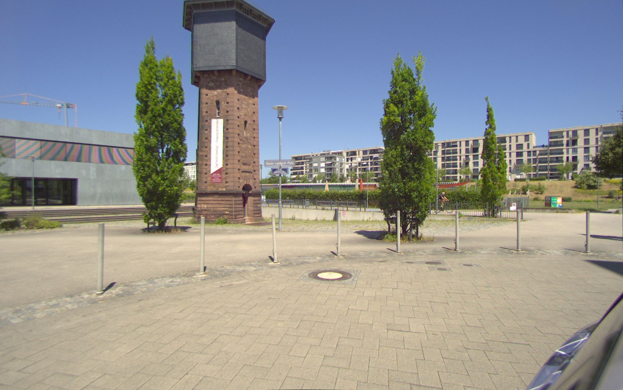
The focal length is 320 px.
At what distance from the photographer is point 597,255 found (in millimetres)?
7332

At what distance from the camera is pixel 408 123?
31.2 ft

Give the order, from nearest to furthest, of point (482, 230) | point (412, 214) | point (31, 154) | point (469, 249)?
point (469, 249) → point (412, 214) → point (482, 230) → point (31, 154)

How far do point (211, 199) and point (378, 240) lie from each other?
19.8 meters

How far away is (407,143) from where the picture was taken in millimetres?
9656

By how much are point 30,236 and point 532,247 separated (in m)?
14.7

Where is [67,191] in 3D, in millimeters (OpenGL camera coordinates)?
(-32194, -43, -43264)

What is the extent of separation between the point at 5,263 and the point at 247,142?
73.0ft

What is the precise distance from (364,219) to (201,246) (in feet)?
60.1

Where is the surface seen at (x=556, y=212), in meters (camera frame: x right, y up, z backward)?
(18.59, -1.50, -23.98)

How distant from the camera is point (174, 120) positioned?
1176cm

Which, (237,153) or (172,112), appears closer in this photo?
(172,112)

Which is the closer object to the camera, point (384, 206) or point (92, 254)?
point (92, 254)

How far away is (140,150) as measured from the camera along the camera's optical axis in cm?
1126

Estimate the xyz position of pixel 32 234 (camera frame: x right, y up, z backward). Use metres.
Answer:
(-9.06, -1.38, -10.61)

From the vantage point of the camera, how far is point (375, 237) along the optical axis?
1023 cm

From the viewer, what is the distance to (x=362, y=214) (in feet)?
83.3

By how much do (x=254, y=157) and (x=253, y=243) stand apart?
20085 millimetres

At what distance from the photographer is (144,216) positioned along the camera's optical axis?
38.2 ft

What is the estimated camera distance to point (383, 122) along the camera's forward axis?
10030 mm

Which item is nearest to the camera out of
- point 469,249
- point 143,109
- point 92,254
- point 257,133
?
point 92,254

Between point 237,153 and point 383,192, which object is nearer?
point 383,192

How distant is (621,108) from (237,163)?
3024 centimetres
